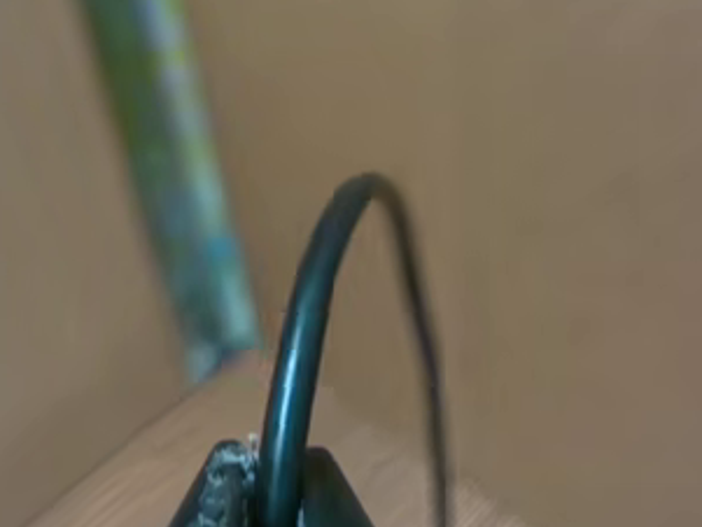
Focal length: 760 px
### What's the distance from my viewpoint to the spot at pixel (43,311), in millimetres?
It's 509 millimetres away.

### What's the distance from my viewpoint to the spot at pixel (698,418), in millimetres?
It's 390 millimetres away.

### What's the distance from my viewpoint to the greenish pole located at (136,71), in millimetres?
It's 495 millimetres away.

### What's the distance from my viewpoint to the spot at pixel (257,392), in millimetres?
It's 644 millimetres away.

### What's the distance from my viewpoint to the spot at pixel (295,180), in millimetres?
It's 514 millimetres away.

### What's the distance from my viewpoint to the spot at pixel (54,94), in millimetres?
It's 455 millimetres away.

